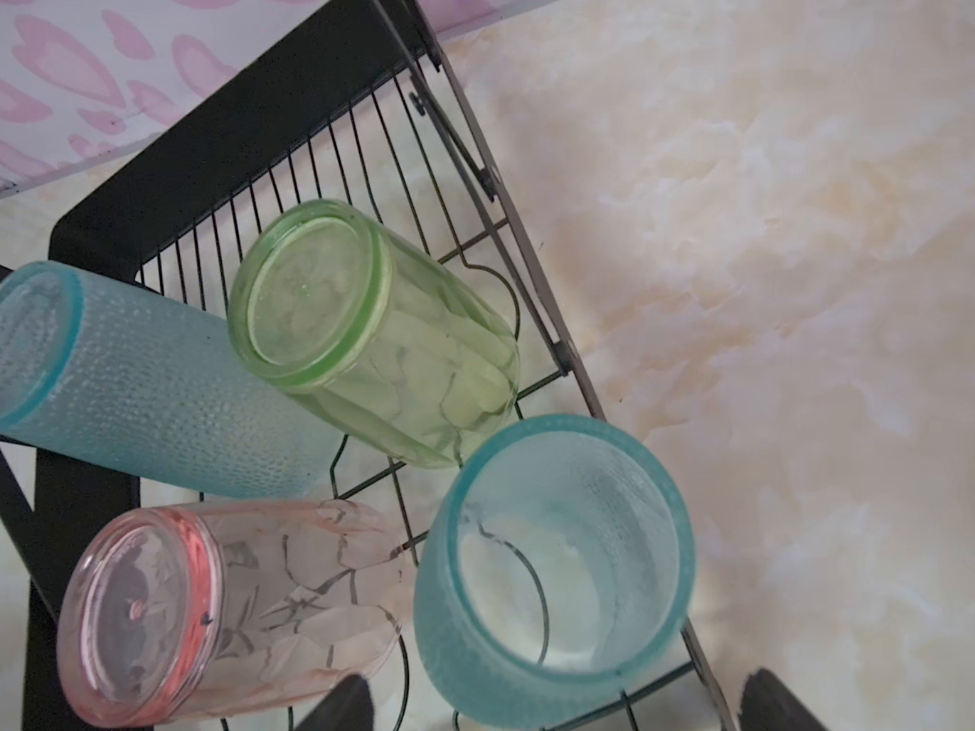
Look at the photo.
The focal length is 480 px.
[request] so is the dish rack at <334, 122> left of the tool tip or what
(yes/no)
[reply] yes
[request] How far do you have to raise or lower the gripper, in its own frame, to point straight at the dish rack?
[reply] up 11.7 cm
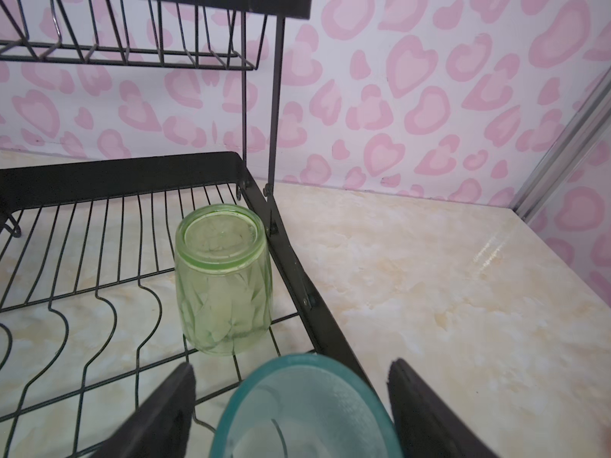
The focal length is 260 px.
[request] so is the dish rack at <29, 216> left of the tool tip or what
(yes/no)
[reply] yes
